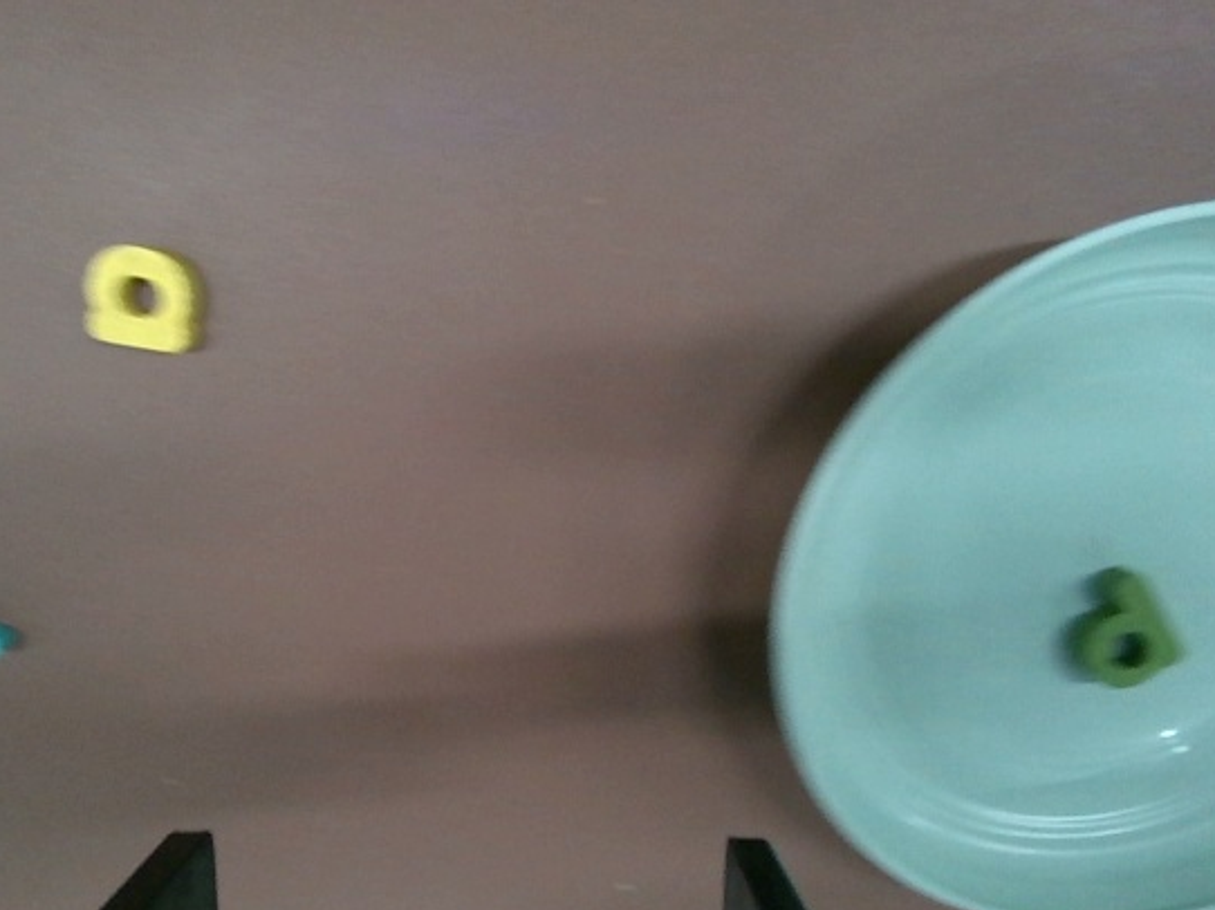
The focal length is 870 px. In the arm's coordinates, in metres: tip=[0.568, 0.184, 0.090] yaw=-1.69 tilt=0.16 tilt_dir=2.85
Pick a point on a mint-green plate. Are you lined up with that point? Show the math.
Mint-green plate: pixel (1054, 438)
Where the gripper would land: (503, 657)
Error right in the image ≈ 0.147 m
Error up in the image ≈ 0.064 m
Image right, in the arm's axes = (cos(yaw), sin(yaw)) = (cos(-1.69), sin(-1.69)) = (-0.119, -0.993)
Image up, in the arm's axes = (-sin(yaw), cos(yaw)) = (0.993, -0.119)
Move = error right × image right + error up × image up = 0.147 × (-0.119, -0.993) + 0.064 × (0.993, -0.119) = (0.046, -0.154) m
New position = tip + move = (0.568, 0.184) + (0.046, -0.154) = (0.614, 0.030) m
Distance to move = √(0.046² + (-0.154)²) = 0.161 m
Lined up (within 0.02 m)? 0.161 ≥ 0.02, so no
